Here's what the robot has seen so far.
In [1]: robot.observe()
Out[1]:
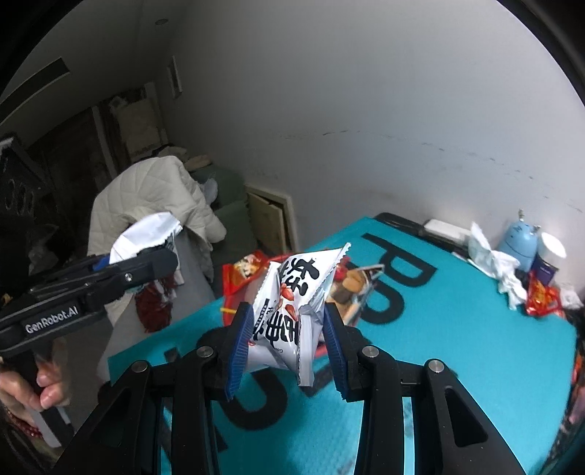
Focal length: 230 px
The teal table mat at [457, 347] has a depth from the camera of 220 mm.
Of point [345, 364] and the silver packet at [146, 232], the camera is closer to point [345, 364].
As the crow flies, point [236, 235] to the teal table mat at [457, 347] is 1052 mm.
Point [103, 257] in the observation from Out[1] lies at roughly 132 mm from the camera.
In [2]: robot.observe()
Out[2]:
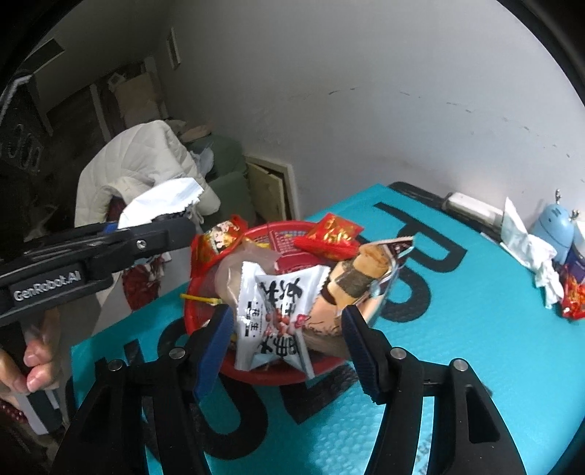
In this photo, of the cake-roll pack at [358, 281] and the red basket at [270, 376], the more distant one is the cake-roll pack.
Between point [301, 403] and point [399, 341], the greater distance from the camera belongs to point [399, 341].
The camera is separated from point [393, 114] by 377 mm.
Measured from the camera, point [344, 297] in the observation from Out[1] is 237 mm away.
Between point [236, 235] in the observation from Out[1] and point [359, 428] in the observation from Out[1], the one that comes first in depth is point [359, 428] in the observation from Out[1].
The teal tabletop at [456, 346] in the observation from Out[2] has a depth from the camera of 164 mm.
